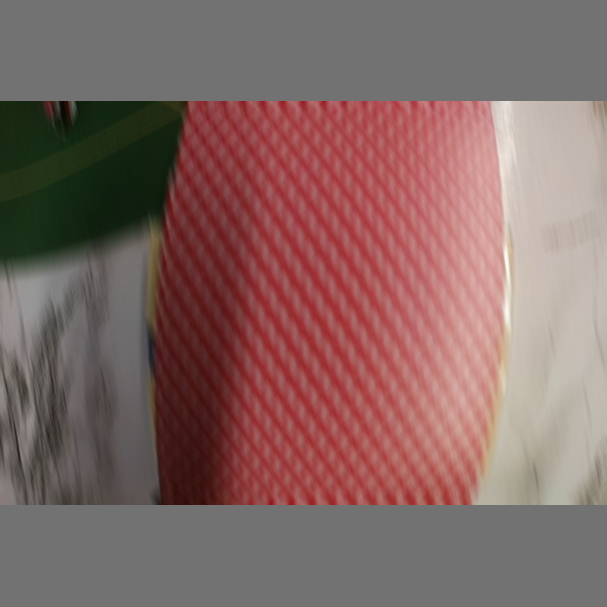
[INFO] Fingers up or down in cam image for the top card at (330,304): Up.
